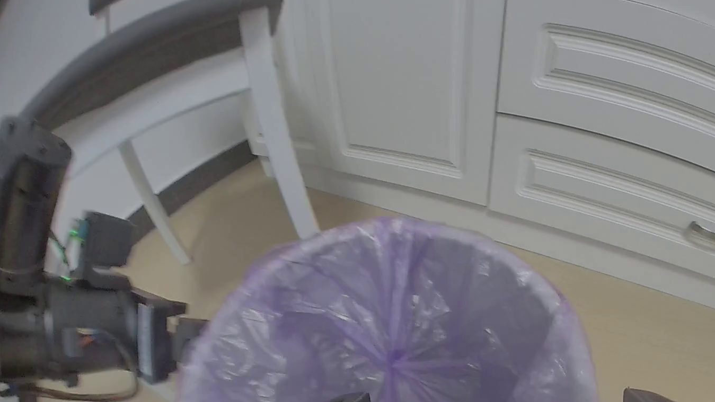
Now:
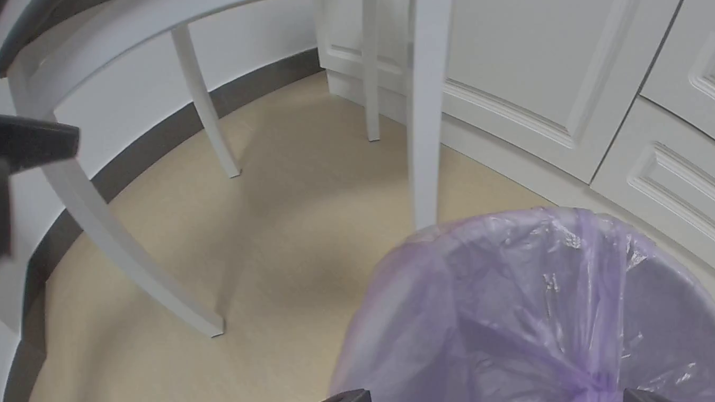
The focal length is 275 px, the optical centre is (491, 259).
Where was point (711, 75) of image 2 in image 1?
[550, 71]
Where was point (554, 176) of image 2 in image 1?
[458, 207]
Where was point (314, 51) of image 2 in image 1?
[245, 141]
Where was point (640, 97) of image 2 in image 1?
[499, 114]
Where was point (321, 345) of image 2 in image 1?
hidden
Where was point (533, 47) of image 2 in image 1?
[404, 99]
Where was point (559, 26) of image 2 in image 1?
[417, 75]
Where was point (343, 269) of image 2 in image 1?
hidden
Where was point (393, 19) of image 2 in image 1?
[297, 102]
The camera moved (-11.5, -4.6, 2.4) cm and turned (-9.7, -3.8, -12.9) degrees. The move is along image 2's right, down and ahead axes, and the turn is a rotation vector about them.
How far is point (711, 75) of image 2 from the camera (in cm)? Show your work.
Same point in image 1: (550, 71)
Lens distortion: too large to triangulate
Depth ≈ 24.5 cm
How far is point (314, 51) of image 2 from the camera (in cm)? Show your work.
Same point in image 1: (245, 141)
Lens distortion: too large to triangulate
Depth ≈ 70.2 cm
